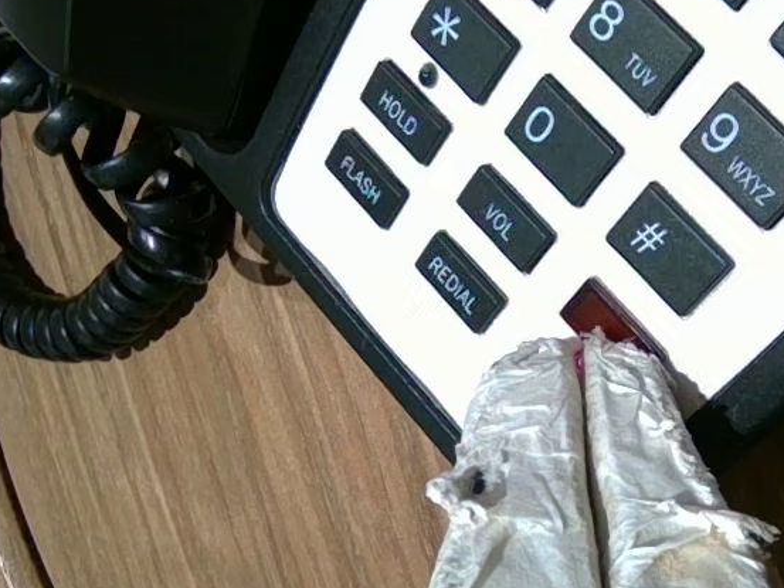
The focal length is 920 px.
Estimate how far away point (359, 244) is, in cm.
14.5
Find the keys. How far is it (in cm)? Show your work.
Location: (644, 44)
Edge pixels: (593, 3), (677, 84)
Size in pixels = sqrt((677 - 593)**2 + (84 - 3)**2) = 117 px
Physical size ~ 1.5 cm
Distance = focal length * physical size / size in pixels = 920 * 1.5 / 117 = 11.8 cm
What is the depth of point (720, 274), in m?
0.113
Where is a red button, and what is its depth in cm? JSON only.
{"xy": [597, 313], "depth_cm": 12.5}
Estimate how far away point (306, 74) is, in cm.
14.1
